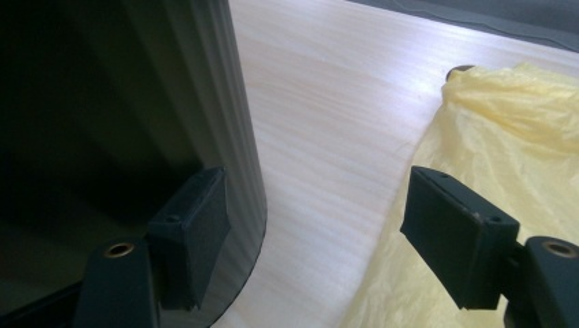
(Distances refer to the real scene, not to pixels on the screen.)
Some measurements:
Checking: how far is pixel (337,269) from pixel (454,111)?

14.7 centimeters.

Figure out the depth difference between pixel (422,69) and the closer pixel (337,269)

10.0 centimeters.

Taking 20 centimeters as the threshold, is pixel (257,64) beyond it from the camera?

Yes.

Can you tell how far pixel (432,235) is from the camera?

8.6 centimeters.

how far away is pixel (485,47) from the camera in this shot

30.6 centimeters.

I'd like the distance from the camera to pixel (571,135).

19.6 centimeters.

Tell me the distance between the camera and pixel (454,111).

22.5 centimeters.

